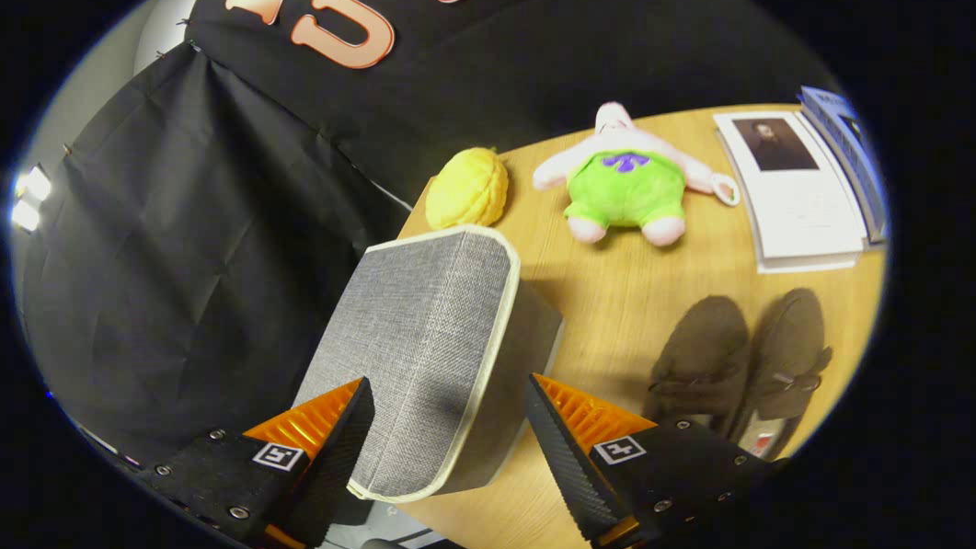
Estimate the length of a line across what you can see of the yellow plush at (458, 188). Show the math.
True size ≈ 14.9 cm
Opposite edges: (424, 191), (508, 184)
Size in the image = √((508 - 424)² + (191 - 184)²) = 84 px
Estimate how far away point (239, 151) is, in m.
0.785
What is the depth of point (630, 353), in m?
0.257
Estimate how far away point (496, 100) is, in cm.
60.0
